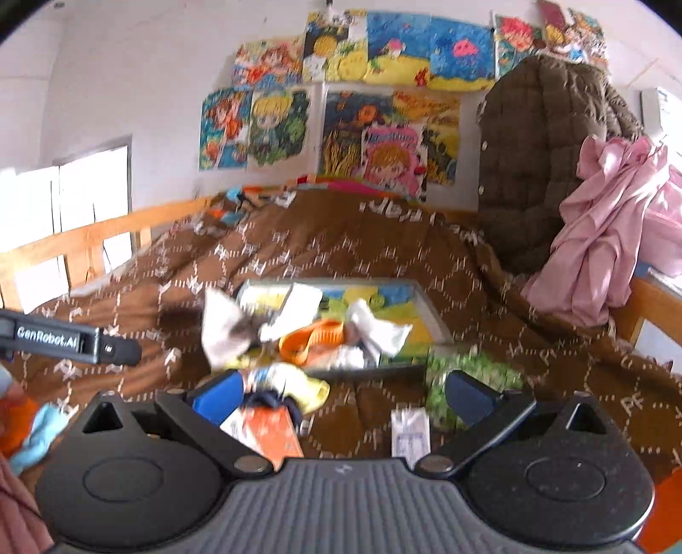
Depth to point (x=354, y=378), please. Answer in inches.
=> 17.0 inches
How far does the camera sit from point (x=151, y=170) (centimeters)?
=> 129.6 centimeters
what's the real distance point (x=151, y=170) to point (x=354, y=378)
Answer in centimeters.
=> 151.3 centimeters
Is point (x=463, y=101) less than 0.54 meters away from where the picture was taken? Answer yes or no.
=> no
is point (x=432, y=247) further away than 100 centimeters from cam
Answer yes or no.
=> no
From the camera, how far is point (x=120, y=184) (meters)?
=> 1.364 meters
